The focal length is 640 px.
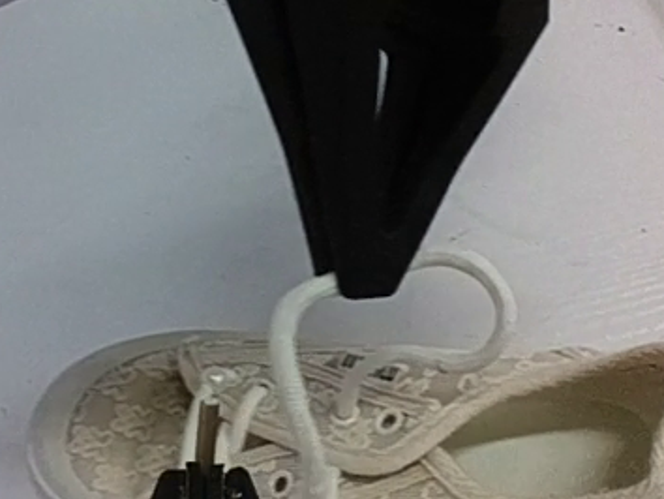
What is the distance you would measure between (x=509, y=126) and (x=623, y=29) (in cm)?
9.4

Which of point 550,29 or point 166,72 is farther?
point 166,72

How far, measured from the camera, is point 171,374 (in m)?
0.23

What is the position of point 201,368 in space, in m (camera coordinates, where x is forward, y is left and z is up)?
(0.222, 0.045, -0.043)

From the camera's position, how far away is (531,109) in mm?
304

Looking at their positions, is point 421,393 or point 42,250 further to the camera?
point 42,250

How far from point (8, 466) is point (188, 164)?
0.643 feet

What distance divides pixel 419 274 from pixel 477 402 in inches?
4.33

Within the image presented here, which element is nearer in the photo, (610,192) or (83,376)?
(83,376)

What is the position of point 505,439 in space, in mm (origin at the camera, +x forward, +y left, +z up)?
(184, -53, -57)

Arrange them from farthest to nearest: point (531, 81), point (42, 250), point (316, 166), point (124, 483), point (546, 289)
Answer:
point (42, 250) → point (531, 81) → point (546, 289) → point (124, 483) → point (316, 166)

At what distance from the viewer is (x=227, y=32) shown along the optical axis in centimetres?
42.8

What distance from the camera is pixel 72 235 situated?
1.174 ft

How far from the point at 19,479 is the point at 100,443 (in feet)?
0.30

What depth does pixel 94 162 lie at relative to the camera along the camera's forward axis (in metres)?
0.39

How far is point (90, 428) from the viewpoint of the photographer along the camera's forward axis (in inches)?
8.61

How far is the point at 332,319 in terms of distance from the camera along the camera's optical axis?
27.4cm

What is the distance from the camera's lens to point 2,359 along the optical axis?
31.7cm

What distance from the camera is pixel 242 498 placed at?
0.09m

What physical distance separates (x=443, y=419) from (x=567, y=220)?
0.436 ft

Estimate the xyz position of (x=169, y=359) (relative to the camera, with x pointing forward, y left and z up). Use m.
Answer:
(0.230, 0.059, -0.041)

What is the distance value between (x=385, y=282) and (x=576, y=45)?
24.2 cm

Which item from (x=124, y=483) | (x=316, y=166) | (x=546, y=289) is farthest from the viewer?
(x=546, y=289)
